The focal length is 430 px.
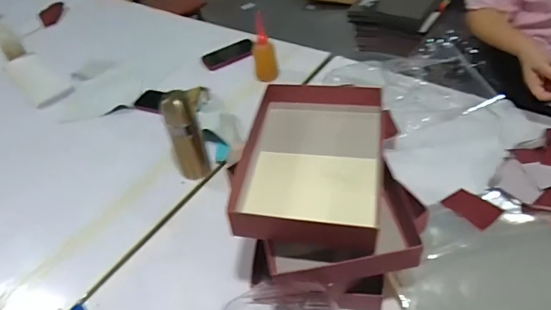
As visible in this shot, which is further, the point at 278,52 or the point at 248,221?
the point at 278,52

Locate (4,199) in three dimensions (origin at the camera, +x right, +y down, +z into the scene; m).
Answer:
(-0.721, 0.119, 1.143)

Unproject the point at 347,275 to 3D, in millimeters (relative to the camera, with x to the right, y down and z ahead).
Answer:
(107, 180, 638)

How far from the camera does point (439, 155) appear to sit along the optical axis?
1025 millimetres

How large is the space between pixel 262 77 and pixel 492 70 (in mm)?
591

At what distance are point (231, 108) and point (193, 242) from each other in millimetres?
403

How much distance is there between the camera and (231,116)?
105.6cm

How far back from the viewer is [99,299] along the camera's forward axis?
756 mm

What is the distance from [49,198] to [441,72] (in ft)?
3.529

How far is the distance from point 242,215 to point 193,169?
36.4cm

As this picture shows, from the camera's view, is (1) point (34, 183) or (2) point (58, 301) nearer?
(2) point (58, 301)

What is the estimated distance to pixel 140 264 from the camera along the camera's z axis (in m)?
0.803

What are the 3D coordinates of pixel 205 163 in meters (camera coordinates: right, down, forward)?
(-0.157, 0.019, 0.967)

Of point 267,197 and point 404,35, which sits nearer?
point 267,197

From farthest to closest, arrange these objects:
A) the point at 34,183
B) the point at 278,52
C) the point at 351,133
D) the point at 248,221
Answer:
the point at 278,52 > the point at 34,183 > the point at 351,133 > the point at 248,221

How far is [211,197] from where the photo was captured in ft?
2.962

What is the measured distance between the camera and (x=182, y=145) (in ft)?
2.990

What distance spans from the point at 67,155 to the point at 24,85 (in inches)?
15.32

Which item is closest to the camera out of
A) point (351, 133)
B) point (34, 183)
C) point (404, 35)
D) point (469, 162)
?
point (351, 133)

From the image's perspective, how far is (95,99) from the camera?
1310mm

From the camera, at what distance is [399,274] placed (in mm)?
706

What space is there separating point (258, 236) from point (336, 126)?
0.273 meters

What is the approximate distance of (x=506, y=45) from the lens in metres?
0.987
